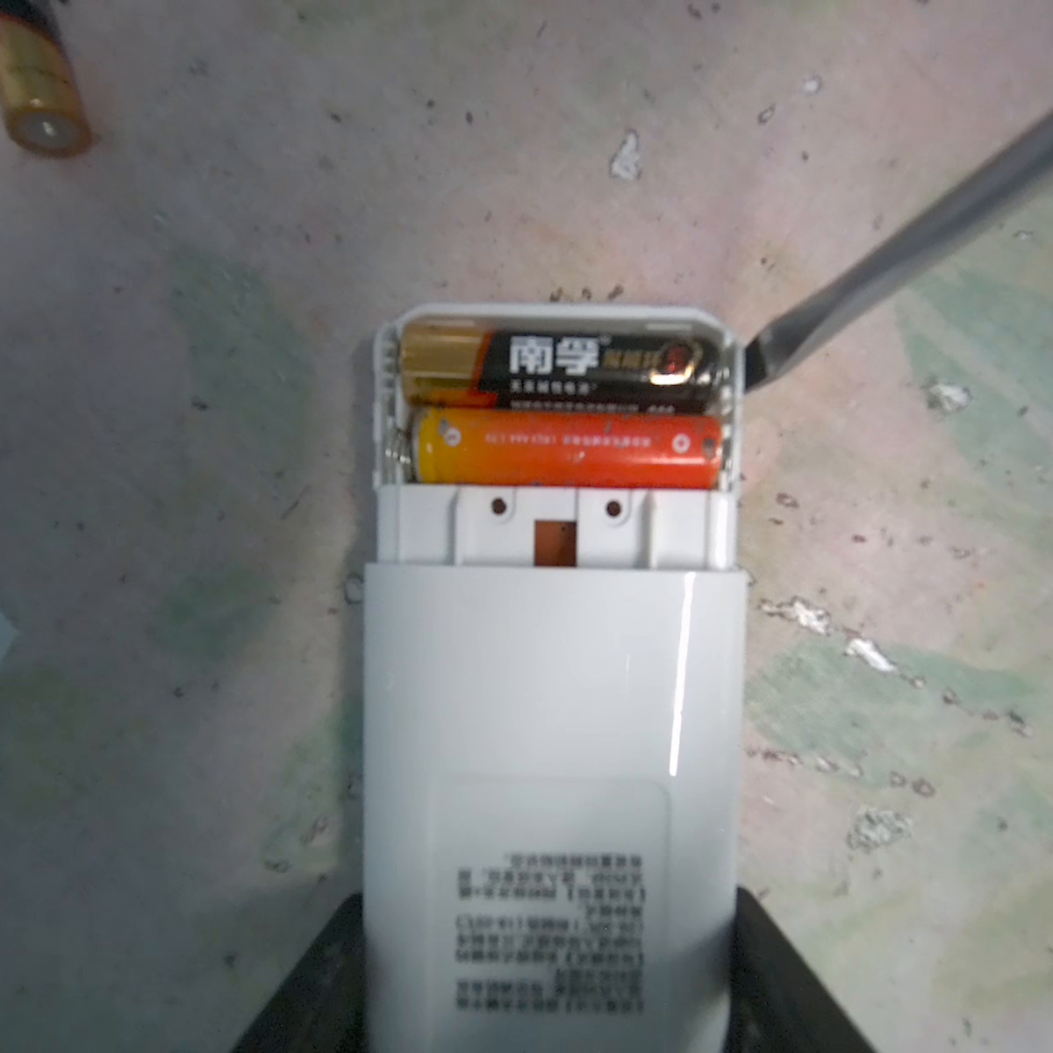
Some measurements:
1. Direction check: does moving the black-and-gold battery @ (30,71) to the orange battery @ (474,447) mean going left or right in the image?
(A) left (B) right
(B) right
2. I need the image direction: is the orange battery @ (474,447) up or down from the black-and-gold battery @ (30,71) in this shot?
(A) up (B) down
(B) down
